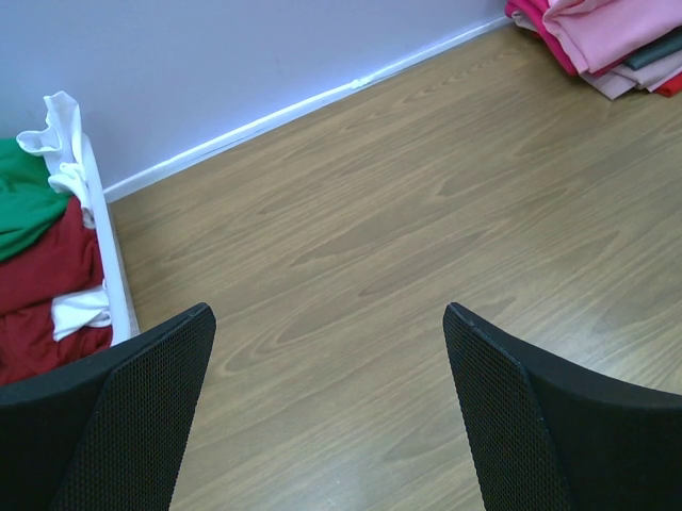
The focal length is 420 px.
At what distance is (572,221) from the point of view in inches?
17.32

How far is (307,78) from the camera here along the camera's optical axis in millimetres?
608

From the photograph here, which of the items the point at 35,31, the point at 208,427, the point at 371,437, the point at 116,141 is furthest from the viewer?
the point at 116,141

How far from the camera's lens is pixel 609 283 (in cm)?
39.7

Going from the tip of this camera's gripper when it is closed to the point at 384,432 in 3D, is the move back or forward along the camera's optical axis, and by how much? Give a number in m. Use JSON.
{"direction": "forward", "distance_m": 0.207}

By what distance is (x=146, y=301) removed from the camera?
470mm

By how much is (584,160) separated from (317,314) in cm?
35.7

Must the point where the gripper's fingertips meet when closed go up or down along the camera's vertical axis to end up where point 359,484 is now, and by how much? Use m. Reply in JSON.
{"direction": "down", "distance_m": 0.164}

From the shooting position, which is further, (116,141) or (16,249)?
(116,141)

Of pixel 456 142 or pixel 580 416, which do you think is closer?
pixel 580 416

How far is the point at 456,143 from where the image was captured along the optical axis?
0.528 meters

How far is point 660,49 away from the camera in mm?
499

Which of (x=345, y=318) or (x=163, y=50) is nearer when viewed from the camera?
(x=345, y=318)

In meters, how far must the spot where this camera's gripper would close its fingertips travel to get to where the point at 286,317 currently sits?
0.290

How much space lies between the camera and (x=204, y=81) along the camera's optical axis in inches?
21.57

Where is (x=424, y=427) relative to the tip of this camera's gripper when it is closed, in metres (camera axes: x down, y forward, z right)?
(0.123, 0.205, 0.075)

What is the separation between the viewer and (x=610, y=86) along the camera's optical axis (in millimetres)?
524

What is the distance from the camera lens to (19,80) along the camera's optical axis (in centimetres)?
46.1

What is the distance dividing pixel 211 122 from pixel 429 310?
0.411m

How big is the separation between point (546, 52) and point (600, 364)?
1.528ft

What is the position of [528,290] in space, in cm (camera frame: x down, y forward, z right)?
(2.9, 40.7, 18.0)

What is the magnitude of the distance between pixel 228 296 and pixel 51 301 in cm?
16.9

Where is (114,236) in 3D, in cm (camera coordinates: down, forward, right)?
(-2.4, 42.7, -23.6)

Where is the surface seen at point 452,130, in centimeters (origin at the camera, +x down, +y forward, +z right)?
(-17.0, 54.2, 14.1)

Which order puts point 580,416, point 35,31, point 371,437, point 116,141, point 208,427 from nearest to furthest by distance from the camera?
point 580,416 < point 371,437 < point 208,427 < point 35,31 < point 116,141

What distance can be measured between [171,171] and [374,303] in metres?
0.363

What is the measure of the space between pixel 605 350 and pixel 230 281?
1.235ft
